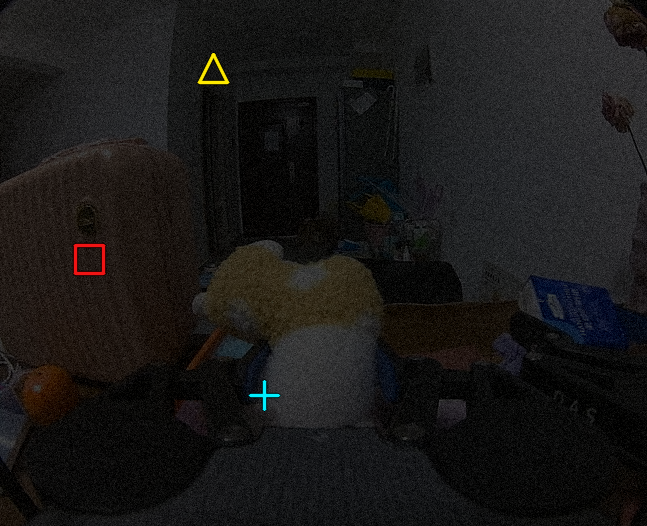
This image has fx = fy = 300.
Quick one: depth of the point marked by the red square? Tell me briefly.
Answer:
0.196 metres, roughly.
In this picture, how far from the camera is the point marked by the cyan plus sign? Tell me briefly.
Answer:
It's 0.109 metres away.
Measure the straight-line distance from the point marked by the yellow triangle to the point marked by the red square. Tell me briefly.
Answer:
That's roughly 3.813 metres.
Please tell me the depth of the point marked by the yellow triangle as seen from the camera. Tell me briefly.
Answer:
The depth is 2.901 metres.
